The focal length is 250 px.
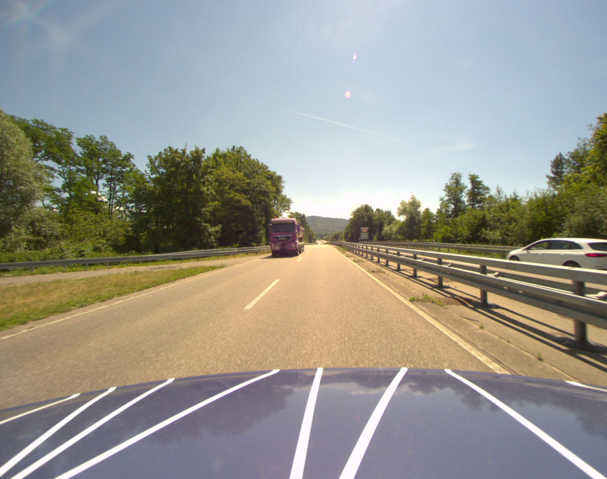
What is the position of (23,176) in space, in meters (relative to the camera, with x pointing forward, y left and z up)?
(26.31, 27.14, 6.07)

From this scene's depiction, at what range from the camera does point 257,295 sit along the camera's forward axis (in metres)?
7.67

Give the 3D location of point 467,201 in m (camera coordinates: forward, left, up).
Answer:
(55.23, -38.32, 8.91)

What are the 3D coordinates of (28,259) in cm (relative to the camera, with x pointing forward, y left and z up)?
(1771, 1806, -132)

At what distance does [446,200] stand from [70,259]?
6410 centimetres

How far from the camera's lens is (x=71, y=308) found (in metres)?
6.70

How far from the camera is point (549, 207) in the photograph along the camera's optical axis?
17800mm

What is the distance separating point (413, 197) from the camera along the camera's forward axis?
7768 centimetres

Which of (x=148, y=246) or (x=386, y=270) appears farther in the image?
(x=148, y=246)

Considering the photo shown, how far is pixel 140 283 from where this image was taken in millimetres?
10106

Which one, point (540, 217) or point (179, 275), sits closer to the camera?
point (179, 275)

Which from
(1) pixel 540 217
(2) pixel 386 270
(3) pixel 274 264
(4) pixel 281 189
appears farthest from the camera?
(4) pixel 281 189

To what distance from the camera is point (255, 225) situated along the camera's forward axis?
109 feet

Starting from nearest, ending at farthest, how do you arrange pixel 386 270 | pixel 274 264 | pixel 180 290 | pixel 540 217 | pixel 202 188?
pixel 180 290 → pixel 386 270 → pixel 274 264 → pixel 540 217 → pixel 202 188

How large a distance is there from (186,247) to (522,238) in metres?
30.8

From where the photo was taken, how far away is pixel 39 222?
28.8 metres

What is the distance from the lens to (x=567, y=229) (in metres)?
17.8

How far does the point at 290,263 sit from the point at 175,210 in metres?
13.0

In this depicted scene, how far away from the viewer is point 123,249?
2137cm

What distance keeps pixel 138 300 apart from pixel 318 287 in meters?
5.45

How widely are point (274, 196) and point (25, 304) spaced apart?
123 feet

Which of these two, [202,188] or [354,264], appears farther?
[202,188]

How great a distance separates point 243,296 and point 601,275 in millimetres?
11791
